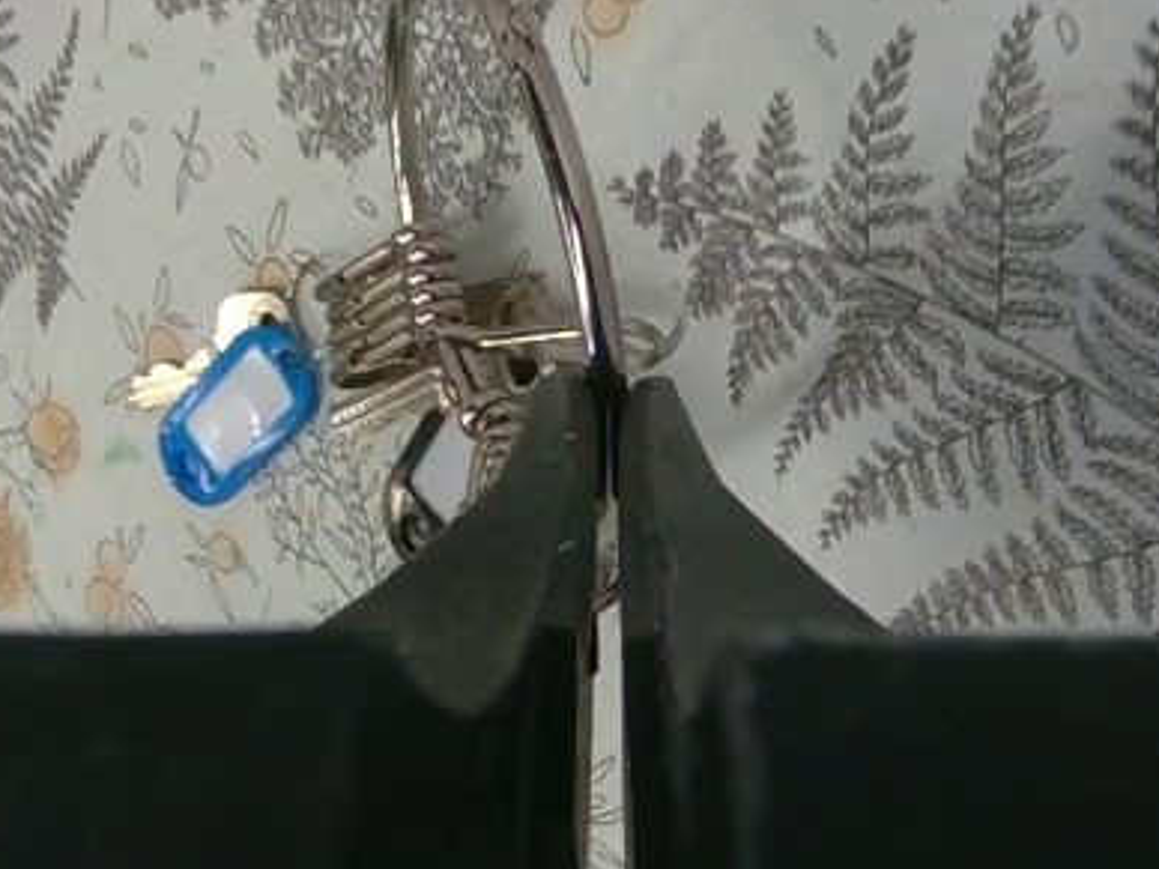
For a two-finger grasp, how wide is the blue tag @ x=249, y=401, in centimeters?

2.1 cm

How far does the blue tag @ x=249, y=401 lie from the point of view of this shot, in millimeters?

241 mm

